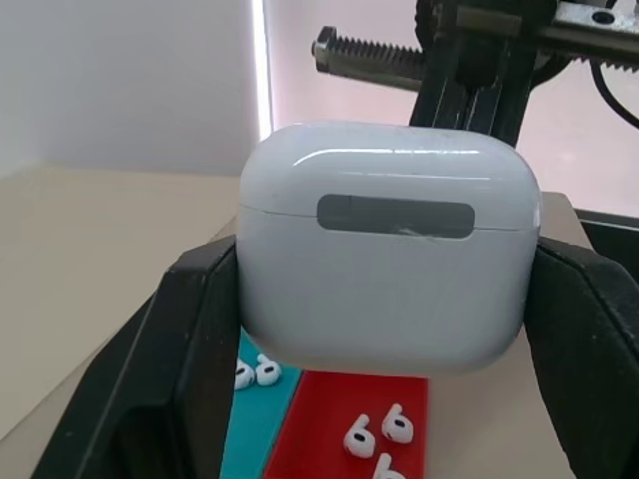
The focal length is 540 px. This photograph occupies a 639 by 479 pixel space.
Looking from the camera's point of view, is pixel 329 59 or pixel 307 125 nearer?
pixel 307 125

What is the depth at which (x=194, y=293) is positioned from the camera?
0.262ft

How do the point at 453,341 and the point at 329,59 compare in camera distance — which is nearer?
the point at 453,341

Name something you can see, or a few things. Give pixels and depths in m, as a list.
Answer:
- white case (387, 238): 0.087 m

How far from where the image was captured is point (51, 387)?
35.9cm

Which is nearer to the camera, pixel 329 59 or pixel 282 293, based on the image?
pixel 282 293

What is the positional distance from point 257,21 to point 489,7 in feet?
2.959

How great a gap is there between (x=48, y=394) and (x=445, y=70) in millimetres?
332

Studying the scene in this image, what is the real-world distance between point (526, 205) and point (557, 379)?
2.7 cm

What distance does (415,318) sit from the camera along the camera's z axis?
0.091 meters

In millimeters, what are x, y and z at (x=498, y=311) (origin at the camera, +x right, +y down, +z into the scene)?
(30, 12, 89)

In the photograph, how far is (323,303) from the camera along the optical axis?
91mm

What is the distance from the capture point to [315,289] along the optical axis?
9.0cm

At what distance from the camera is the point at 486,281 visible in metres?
0.087

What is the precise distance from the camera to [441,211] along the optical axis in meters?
0.085

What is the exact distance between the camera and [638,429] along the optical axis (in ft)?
0.201

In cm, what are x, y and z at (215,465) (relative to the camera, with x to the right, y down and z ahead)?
(-1.5, 3.3, 7.8)

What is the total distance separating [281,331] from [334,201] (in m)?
0.024
